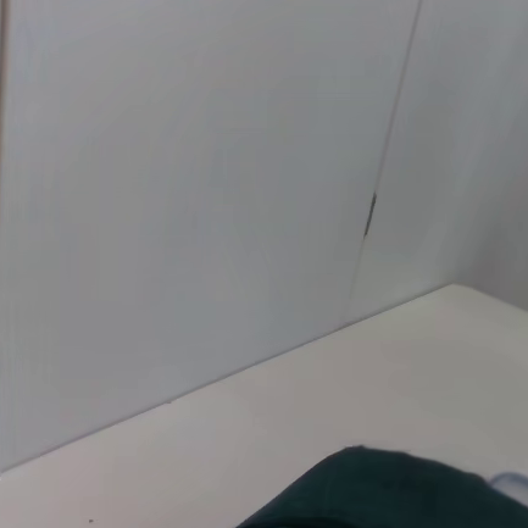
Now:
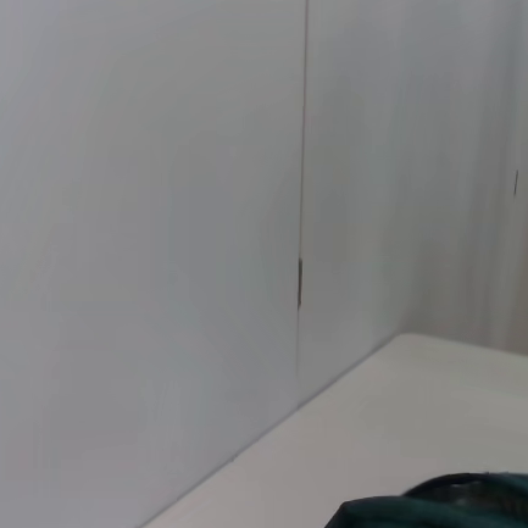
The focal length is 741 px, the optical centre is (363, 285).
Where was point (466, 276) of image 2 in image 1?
[525, 245]
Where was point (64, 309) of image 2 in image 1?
[167, 186]
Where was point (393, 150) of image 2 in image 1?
[482, 106]
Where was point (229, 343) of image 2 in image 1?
[297, 252]
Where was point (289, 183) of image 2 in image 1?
[379, 117]
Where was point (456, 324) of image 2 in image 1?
[506, 289]
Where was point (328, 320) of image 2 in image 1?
[388, 254]
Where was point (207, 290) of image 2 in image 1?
[288, 200]
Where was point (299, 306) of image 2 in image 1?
[364, 235]
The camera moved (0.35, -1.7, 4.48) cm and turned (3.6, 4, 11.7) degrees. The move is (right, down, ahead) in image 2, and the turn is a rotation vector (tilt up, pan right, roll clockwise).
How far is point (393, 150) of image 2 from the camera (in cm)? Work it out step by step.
Match in image 1: (482, 106)
Lens distortion: small
With the camera's turn undone = (482, 106) rotated by (-3.6, -4, -11.7) degrees = (395, 141)
Shift in y = 141 - 150 = -9 px, too small to triangulate
Estimated depth ≈ 78.9 cm
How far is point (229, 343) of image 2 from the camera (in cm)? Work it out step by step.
Match in image 1: (297, 252)
Lens distortion: small
With the camera's turn undone = (297, 252) rotated by (-3.6, -4, -11.7) degrees = (244, 318)
Shift in y = 318 - 343 = -25 px
Pixels from centre = 318 - 285 = 33 px
Depth = (focal length · move down - pixels from centre · move ahead) / shift = (741 · (-1.7) - 33 · 4.48) / (-25) = (-1259.7 - 147.84) / (-25) = -1407.54 / (-25) = 56.3 cm
